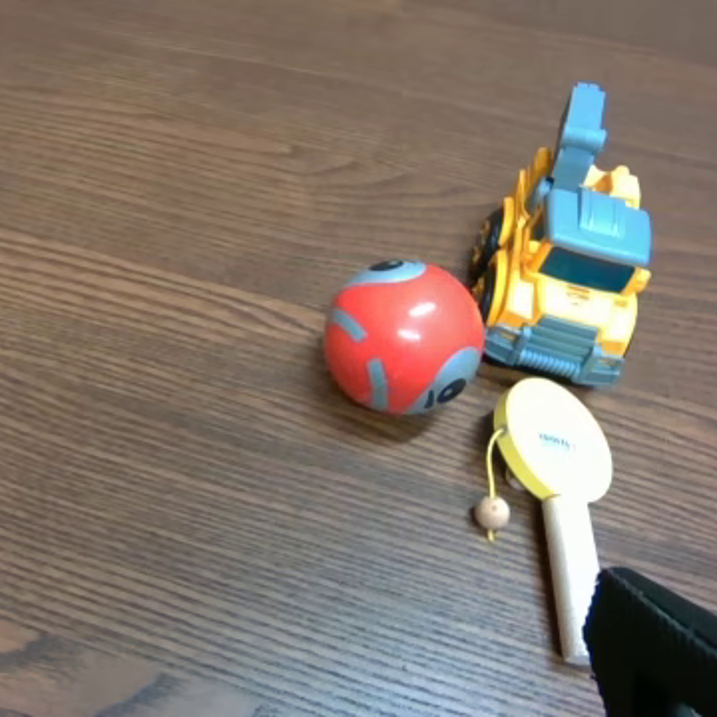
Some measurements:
the ball forward offset from fingertips along the approach axis: 5.1 inches
lateral correction for the ball: right
